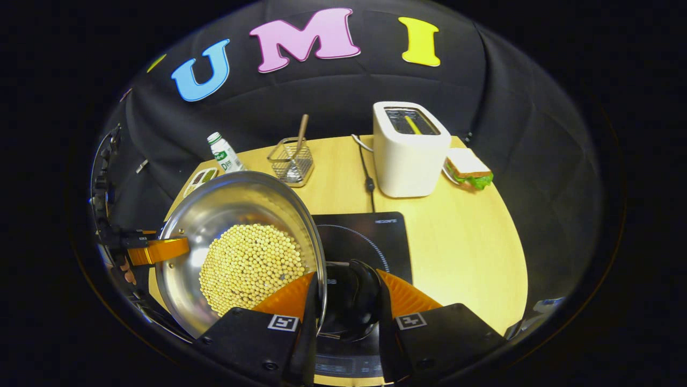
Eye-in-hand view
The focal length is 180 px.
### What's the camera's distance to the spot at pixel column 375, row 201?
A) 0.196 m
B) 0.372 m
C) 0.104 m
B) 0.372 m

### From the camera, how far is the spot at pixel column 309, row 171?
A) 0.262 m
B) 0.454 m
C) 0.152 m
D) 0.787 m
B) 0.454 m

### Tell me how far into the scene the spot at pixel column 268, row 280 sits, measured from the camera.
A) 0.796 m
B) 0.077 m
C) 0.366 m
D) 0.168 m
D) 0.168 m

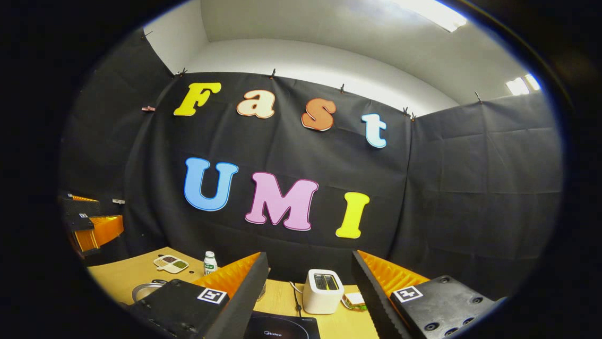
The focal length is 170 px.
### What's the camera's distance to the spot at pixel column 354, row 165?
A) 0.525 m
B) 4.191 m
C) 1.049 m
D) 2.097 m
C) 1.049 m

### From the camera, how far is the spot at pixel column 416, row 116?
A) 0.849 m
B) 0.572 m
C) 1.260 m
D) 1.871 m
C) 1.260 m

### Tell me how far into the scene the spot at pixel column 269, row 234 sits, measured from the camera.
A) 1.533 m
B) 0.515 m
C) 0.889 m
C) 0.889 m

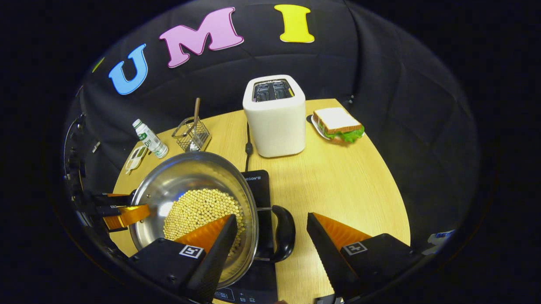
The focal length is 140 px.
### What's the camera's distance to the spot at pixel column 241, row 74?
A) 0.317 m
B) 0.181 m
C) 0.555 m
C) 0.555 m

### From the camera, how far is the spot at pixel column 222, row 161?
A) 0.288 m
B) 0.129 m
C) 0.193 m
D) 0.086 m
C) 0.193 m

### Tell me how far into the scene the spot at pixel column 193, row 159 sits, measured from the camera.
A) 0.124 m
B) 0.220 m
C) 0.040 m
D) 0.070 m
B) 0.220 m

